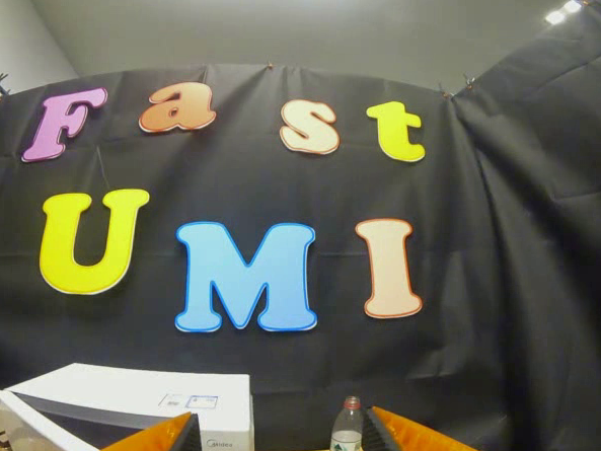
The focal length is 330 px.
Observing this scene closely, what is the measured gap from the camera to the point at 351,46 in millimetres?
1724

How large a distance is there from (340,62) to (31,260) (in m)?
1.965

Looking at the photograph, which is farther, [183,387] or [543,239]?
[543,239]

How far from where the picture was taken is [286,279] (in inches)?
30.89

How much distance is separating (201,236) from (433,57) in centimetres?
189.1

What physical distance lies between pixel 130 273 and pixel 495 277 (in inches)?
39.29

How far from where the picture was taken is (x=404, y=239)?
872mm

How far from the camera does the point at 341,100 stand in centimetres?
102.2

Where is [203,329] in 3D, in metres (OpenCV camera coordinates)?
(-0.229, 0.274, 0.701)

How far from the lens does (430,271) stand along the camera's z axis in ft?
2.801

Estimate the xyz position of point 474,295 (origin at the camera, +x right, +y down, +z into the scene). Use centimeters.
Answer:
(50.5, 20.4, 82.0)

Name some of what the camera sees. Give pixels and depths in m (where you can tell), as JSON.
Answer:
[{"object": "water bottle", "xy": [345, 438]}, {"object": "microwave", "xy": [150, 395], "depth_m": 0.431}]

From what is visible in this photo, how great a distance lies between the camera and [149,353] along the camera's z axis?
2.147 ft

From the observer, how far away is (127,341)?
652mm

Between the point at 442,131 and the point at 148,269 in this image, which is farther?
the point at 442,131

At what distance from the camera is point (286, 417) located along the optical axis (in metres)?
0.655

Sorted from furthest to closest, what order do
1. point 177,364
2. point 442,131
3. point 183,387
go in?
point 442,131, point 177,364, point 183,387

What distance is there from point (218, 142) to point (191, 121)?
0.126 metres
